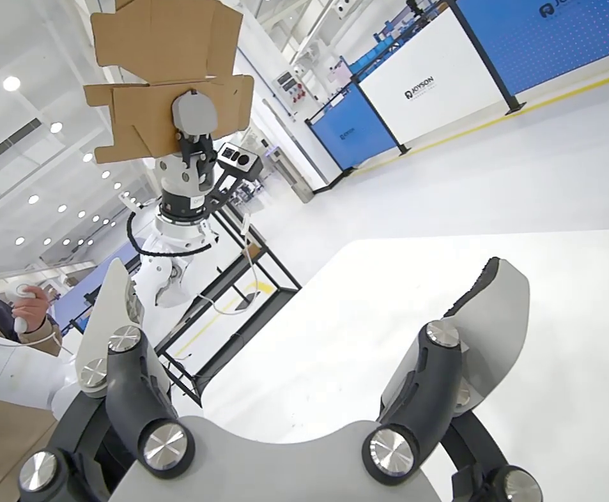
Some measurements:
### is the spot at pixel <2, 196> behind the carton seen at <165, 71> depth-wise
yes

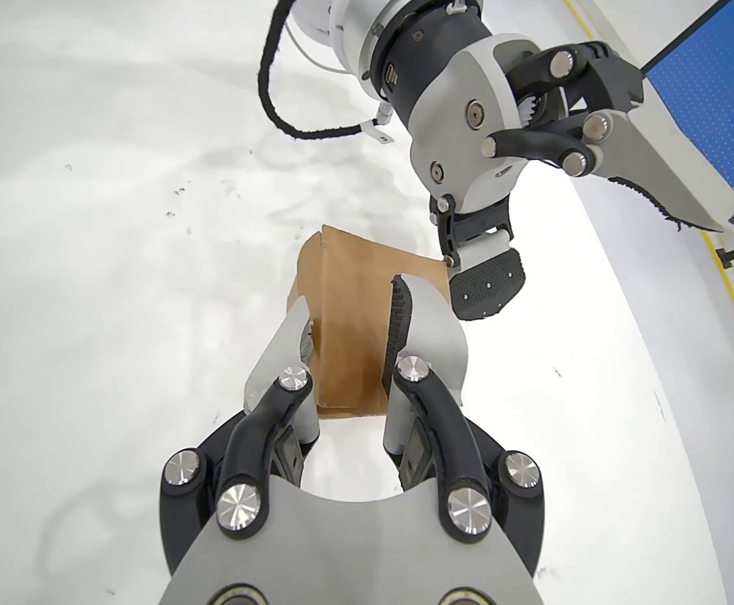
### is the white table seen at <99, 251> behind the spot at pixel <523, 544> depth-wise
yes

